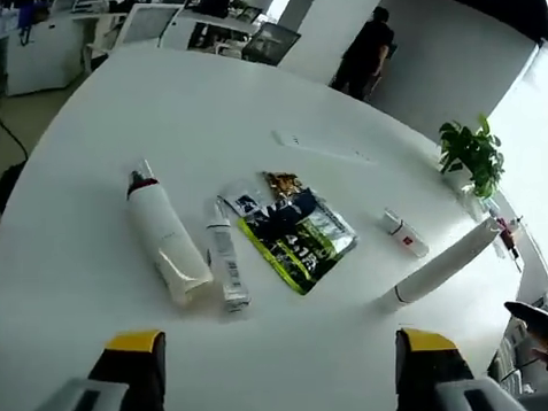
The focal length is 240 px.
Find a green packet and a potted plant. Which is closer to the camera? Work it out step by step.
Green packet: pixel (303, 238), depth ≈ 31.6 cm
Potted plant: pixel (471, 152), depth ≈ 75.3 cm
Compare the depths: 31.6 < 75.3
Answer: green packet
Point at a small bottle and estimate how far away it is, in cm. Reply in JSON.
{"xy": [398, 229], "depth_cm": 40.5}
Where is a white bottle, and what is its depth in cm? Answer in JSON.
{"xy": [168, 243], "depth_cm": 19.6}
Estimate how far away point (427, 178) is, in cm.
77.3
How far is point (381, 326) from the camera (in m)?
0.278
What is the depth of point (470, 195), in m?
0.864
